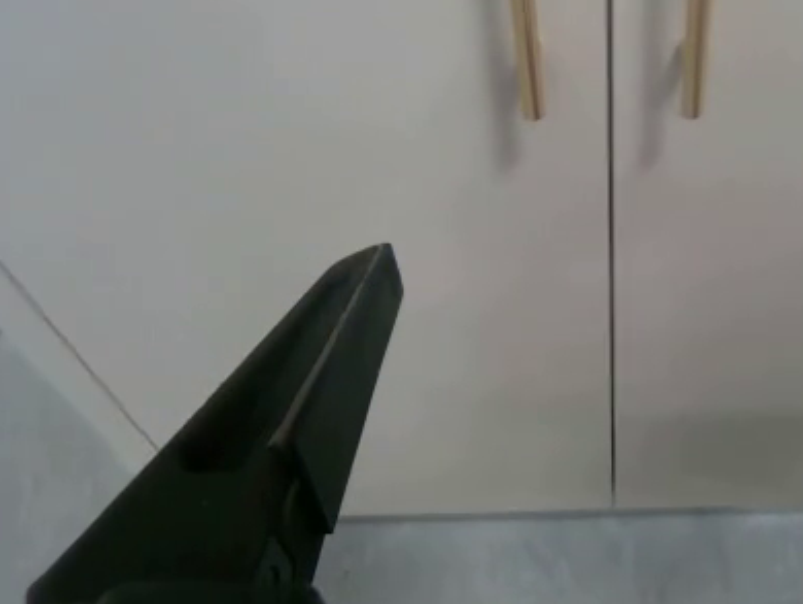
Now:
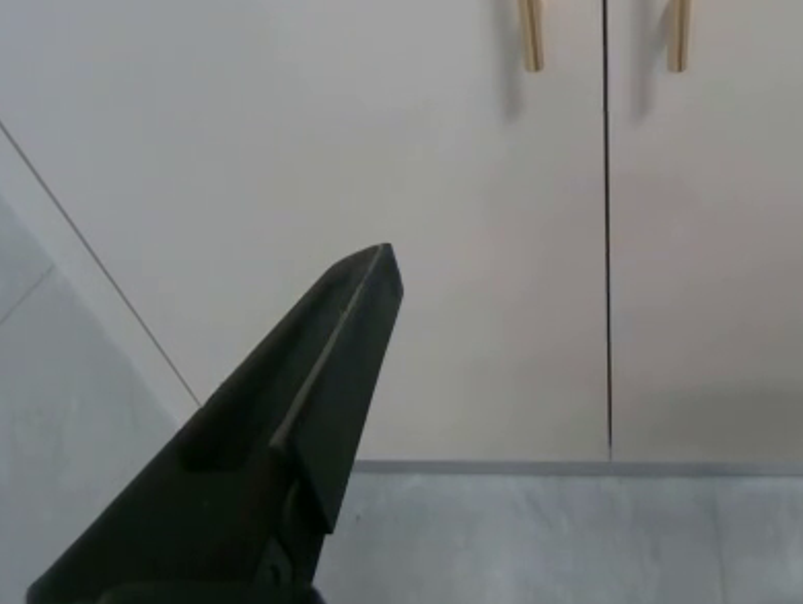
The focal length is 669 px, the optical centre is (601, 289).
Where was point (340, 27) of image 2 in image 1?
[313, 72]
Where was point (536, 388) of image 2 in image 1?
[533, 438]
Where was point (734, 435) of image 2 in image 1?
[742, 477]
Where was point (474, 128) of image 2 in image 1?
[465, 177]
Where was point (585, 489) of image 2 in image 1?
[584, 531]
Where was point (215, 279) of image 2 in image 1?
[180, 338]
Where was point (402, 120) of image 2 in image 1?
[384, 170]
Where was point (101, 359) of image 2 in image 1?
[57, 424]
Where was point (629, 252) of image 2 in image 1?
[634, 300]
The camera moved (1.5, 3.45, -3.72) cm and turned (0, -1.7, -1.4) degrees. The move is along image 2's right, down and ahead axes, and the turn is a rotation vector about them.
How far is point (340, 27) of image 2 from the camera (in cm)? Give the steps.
Match in image 1: (313, 72)
Lens distortion: small
With the camera's turn undone = (313, 72) rotated by (0, 1.7, 1.4) degrees = (342, 68)
Shift in y = 68 - 27 = 41 px
Pixels from centre = 68 - 289 = -221 px
Depth = (focal length * move down - pixels from centre * move ahead) / shift = (669 * 3.45 - (-221) * (-3.72)) / 41 = (2308.05 - 822.12) / 41 = 1485.93 / 41 = 36.2 cm
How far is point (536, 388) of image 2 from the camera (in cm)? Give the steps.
Match in image 1: (533, 438)
Lens distortion: small
With the camera's turn undone = (533, 438) rotated by (0, 1.7, 1.4) degrees = (549, 436)
Shift in y = 436 - 388 = 48 px
Pixels from centre = 436 - 289 = 147 px
Depth = (focal length * move down - pixels from centre * move ahead) / shift = (669 * 3.45 - 147 * (-3.72)) / 48 = (2308.05 - (-546.84)) / 48 = 2854.89 / 48 = 59.5 cm
